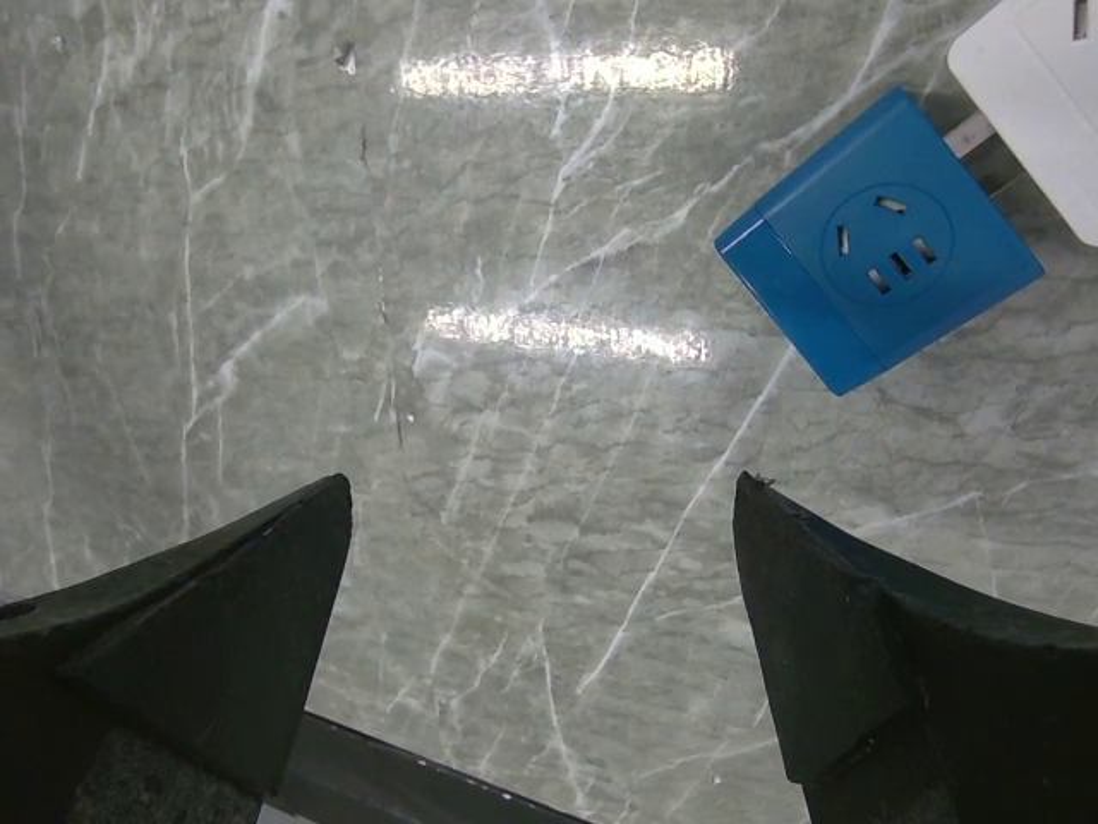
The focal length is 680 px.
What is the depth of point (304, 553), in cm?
12.4
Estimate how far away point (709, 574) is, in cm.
30.3
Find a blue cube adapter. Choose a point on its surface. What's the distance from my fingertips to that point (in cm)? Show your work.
Where the fingertips would meet: at (537, 492), depth: about 14.9 cm
Blue cube adapter: at (879, 248), depth: about 17.2 cm
Forward = object depth - fingertip depth = 17.2 - 14.9 = 2.3 cm
Right of the fingertips: about 8.7 cm
Down from the fingertips: about -6.0 cm
Straight-line distance = sqrt(forward^2 + right^2 + down^2) = sqrt(2.3^2 + 8.7^2 + (-6.0)^2) = 10.8 cm
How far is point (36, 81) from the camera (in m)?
0.348
